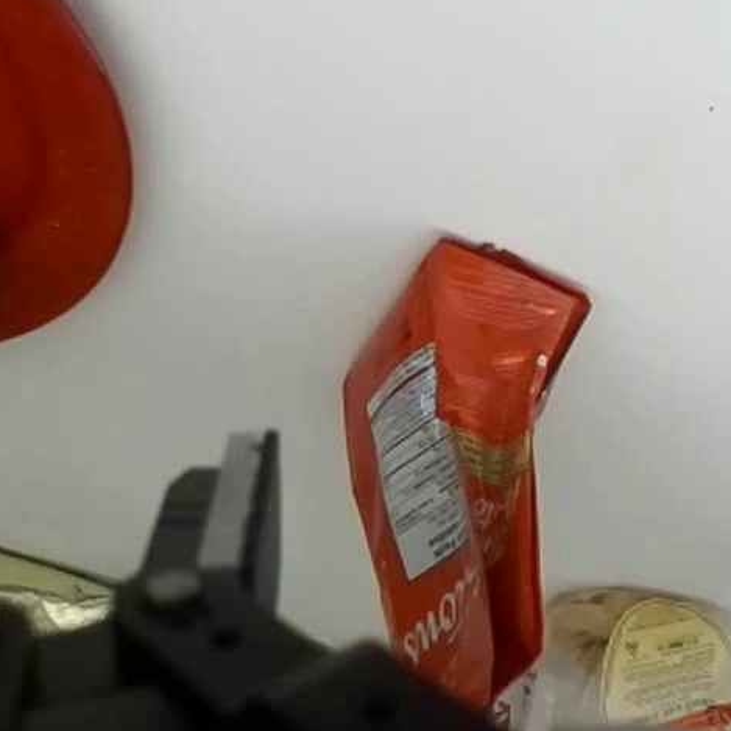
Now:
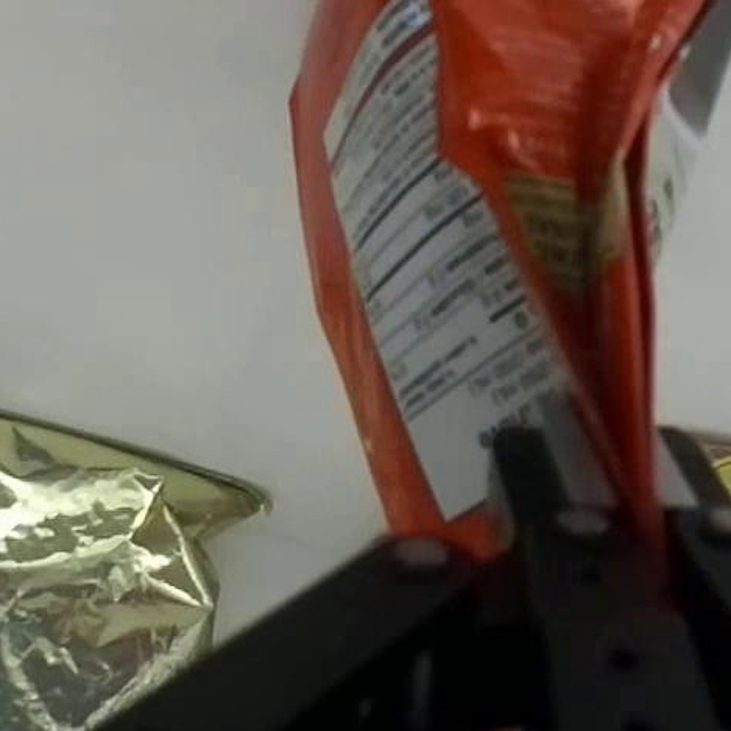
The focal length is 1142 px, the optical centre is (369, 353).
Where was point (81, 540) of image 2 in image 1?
hidden
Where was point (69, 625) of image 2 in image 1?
out of view
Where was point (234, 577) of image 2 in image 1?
hidden
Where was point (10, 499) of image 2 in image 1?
hidden
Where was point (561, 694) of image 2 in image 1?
on the gripper
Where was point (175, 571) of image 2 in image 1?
hidden
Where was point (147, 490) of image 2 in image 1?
hidden
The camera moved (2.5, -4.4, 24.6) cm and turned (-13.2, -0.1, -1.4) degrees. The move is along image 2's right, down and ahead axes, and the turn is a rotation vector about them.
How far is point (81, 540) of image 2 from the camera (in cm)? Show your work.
Match in image 1: hidden, so can't triangulate
Depth by eye ≈ 47.6 cm
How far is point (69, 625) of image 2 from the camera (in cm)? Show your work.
Match in image 1: out of view, so can't triangulate
Depth by eye ≈ 47.0 cm
